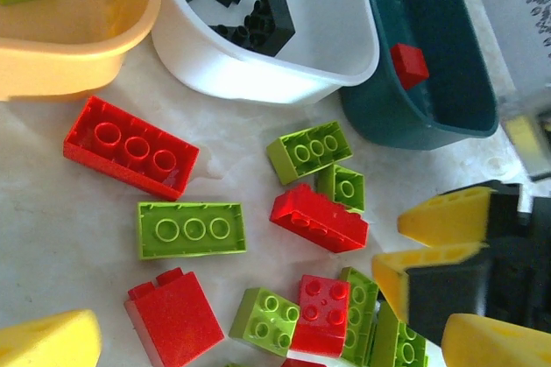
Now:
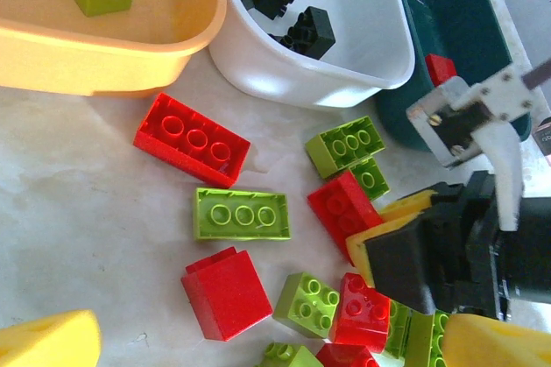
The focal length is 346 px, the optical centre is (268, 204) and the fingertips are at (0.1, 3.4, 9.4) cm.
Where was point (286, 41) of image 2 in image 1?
[240, 33]
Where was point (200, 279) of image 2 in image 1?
[142, 307]
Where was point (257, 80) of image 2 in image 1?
[207, 78]
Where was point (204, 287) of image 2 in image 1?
[147, 316]
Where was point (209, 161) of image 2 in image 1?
[152, 172]
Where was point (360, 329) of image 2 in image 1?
[316, 335]
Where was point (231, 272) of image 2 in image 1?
[177, 298]
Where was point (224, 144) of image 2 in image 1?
[169, 151]
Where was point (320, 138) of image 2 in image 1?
[281, 142]
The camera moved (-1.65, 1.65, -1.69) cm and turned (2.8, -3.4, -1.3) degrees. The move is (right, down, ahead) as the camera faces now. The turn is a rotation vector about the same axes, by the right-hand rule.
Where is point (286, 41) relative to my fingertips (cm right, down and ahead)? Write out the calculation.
In image 1: (240, 33)
Lens distortion: small
With the camera's turn undone = (240, 33) rotated by (-2.8, 3.4, 1.3) degrees = (265, 54)
Parallax in x = 265 - 286 = -21 px
Pixels from centre = 265 - 268 = -3 px
Depth = (focal length * move right - pixels from centre * move ahead) / parallax = (346 * (-1.65) - (-3) * (-1.69)) / (-21) = (-570.9 - 5.07) / (-21) = -575.97 / (-21) = 27.4 cm
Right of the camera = (x - centre x) * depth / focal length = (286 - 268) * 27.4 / 346 = 1.4 cm
Down from the camera = (y - centre y) * depth / focal length = (41 - 204) * 27.4 / 346 = -12.9 cm
From the fingertips = (right, down, depth) - fingertips = (1.4, -12.9, 27.4) - (0.1, 3.4, 9.4) = (1.3, -16.3, 18.0) cm
If I closed now, would that point be between the fingertips? no
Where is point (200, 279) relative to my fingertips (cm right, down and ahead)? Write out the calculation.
In image 1: (142, 307)
Lens distortion: small
With the camera's turn undone = (142, 307) rotated by (-2.8, 3.4, 1.3) degrees = (161, 321)
Parallax in y = 321 - 279 = 42 px
Pixels from centre = 321 - 204 = 117 px
Depth = (focal length * move down - pixels from centre * move ahead) / parallax = (346 * 1.65 - 117 * (-1.69)) / 42 = (570.9 - (-197.73)) / 42 = 768.63 / 42 = 18.3 cm
Right of the camera = (x - centre x) * depth / focal length = (200 - 268) * 18.3 / 346 = -3.6 cm
Down from the camera = (y - centre y) * depth / focal length = (279 - 204) * 18.3 / 346 = 4.0 cm
From the fingertips = (right, down, depth) - fingertips = (-3.6, 4.0, 18.3) - (0.1, 3.4, 9.4) = (-3.7, 0.6, 8.9) cm
If I closed now, would that point be between the fingertips? no
